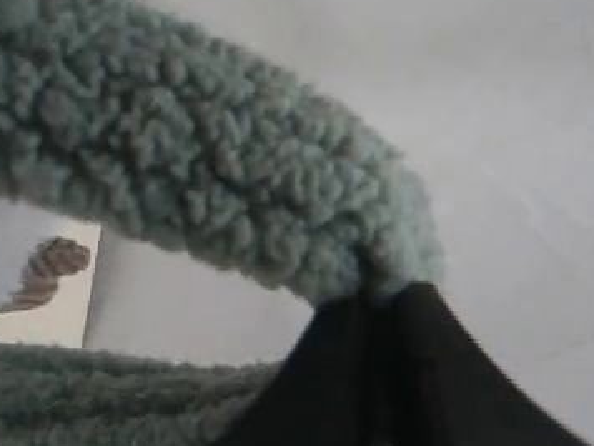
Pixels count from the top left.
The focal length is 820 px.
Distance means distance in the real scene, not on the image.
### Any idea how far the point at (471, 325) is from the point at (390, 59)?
About 14.8 centimetres

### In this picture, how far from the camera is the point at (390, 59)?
About 44.0 centimetres

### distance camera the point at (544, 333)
About 39.8 centimetres

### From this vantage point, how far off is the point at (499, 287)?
About 40.8 centimetres

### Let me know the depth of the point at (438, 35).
About 43.2 centimetres

